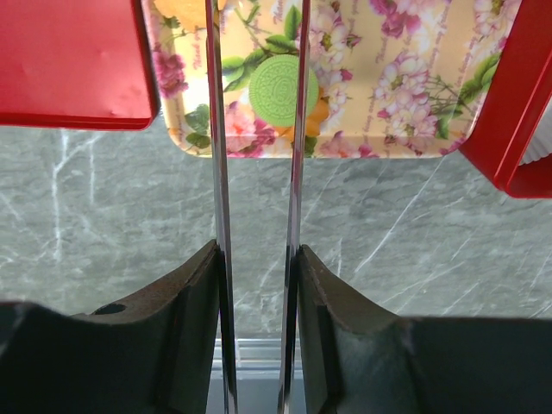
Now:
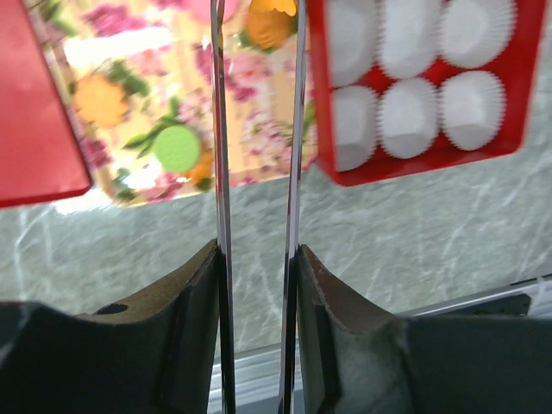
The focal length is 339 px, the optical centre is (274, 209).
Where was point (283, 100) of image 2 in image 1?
[453, 44]
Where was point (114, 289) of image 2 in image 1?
[161, 244]
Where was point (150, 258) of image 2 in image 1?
[211, 219]
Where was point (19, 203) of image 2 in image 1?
[60, 125]
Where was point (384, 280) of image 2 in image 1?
[477, 297]
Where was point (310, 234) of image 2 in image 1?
[414, 230]
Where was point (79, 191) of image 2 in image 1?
[139, 121]
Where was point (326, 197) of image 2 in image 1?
[452, 191]
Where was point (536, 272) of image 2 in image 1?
out of view
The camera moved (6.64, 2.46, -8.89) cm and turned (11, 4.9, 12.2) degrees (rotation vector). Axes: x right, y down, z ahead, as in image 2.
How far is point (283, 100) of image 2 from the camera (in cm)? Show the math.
Match in image 1: (453, 44)
Lens distortion: small
With the camera's turn undone = (453, 44) rotated by (-11, -4.9, -12.2) degrees = (378, 96)
Shift in x = 378 − 283 = 95 px
Pixels from centre = 378 − 274 = 104 px
Depth = (focal length × move right − pixels from centre × move ahead) ÷ shift = (339 × 6.64 − 104 × (-8.89)) ÷ 95 = (2250.96 − (-924.56)) ÷ 95 = 3175.52 ÷ 95 = 33.4 cm
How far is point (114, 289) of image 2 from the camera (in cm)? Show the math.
Match in image 1: (161, 244)
Lens distortion: small
With the camera's turn undone = (161, 244) rotated by (-11, -4.9, -12.2) degrees = (140, 343)
Shift in y = 343 − 289 = 54 px
Pixels from centre = 343 − 209 = 134 px
Depth = (focal length × move down − pixels from centre × move ahead) ÷ shift = (339 × 2.46 − 134 × (-8.89)) ÷ 54 = (833.94 − (-1191.26)) ÷ 54 = 2025.2 ÷ 54 = 37.5 cm
